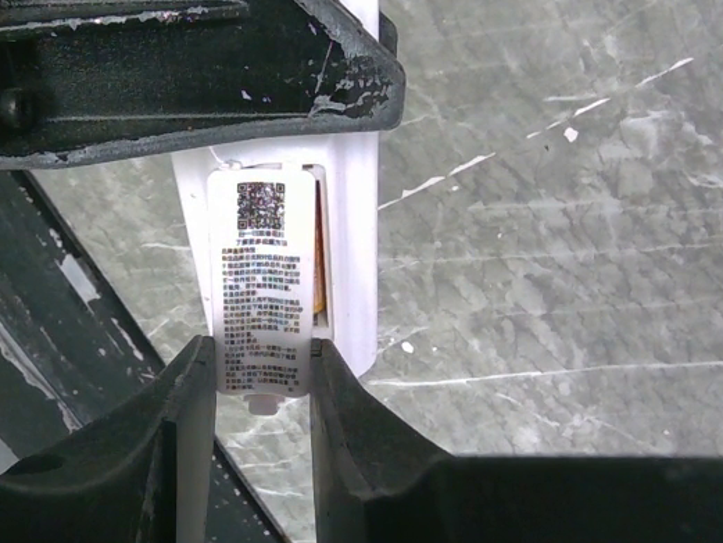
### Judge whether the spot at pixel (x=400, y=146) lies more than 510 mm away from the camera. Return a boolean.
False

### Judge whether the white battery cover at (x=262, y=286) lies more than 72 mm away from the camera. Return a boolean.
True

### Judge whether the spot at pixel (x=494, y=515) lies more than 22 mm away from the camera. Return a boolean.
True

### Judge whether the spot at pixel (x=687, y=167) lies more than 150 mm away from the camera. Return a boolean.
True

